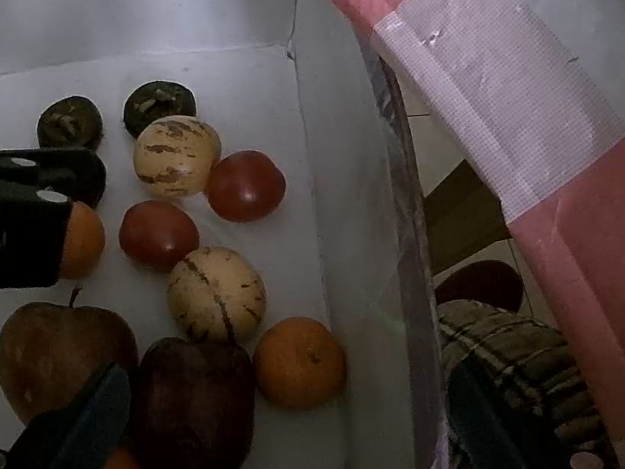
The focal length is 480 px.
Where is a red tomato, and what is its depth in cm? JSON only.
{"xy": [247, 185], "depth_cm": 22.6}
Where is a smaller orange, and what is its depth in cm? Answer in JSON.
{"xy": [298, 356], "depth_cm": 19.0}
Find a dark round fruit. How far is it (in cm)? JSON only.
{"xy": [162, 98], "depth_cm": 24.4}
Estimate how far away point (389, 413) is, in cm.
14.4
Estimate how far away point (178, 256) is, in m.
0.215
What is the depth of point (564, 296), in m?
0.075
